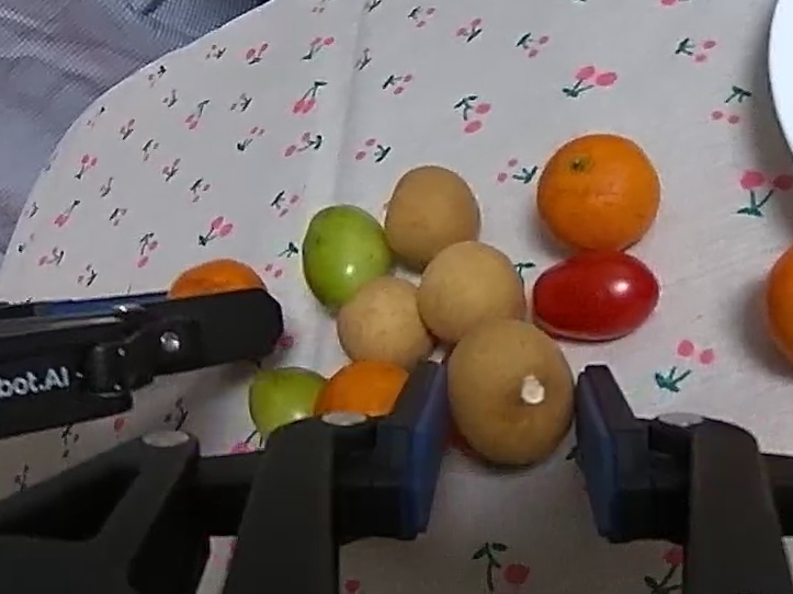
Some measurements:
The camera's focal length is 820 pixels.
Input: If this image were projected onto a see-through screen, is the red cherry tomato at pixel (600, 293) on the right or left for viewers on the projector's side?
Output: Right
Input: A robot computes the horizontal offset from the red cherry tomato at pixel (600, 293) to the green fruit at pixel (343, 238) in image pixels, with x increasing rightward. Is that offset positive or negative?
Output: Negative
